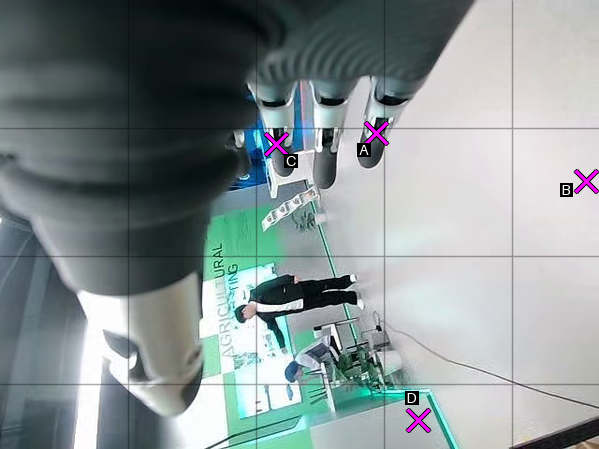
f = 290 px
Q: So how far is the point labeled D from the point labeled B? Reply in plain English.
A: Taking depth into account, the point labeled D and the point labeled B are 157.7 centimeters apart.
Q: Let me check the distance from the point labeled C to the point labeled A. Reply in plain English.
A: Taking depth into account, the point labeled C and the point labeled A are 5.5 centimeters apart.
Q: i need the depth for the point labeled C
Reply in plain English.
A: From where the picture was taken, the point labeled C is about 16.8 centimeters away.
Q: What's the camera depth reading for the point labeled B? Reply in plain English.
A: Measured from the camera, the point labeled B is 60.8 centimeters away.
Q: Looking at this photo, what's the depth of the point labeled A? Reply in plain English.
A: The depth of the point labeled A is 14.7 centimeters.
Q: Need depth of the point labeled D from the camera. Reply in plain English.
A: Relative to the camera, the point labeled D sits at a depth of 168.0 centimeters.
